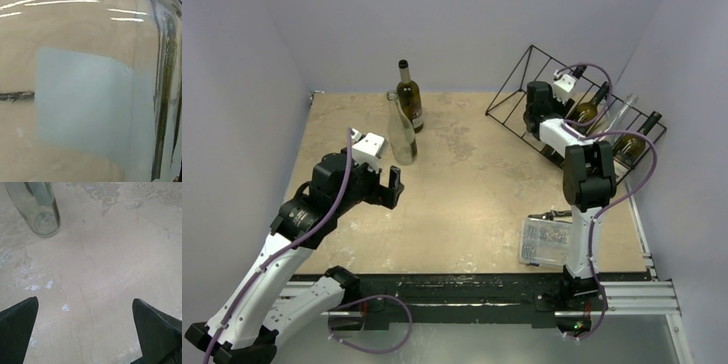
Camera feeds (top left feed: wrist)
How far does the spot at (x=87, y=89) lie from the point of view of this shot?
approx. 7.5 centimetres

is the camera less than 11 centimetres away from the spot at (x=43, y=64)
yes

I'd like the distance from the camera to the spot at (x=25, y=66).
approx. 7.0 centimetres

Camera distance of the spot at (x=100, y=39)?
approx. 7.4 centimetres

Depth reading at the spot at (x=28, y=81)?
approx. 7.1 centimetres

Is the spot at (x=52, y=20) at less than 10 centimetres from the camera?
yes

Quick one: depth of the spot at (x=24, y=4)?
approx. 7.0 centimetres

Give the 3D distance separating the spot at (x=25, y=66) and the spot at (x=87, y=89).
approx. 1.3 centimetres

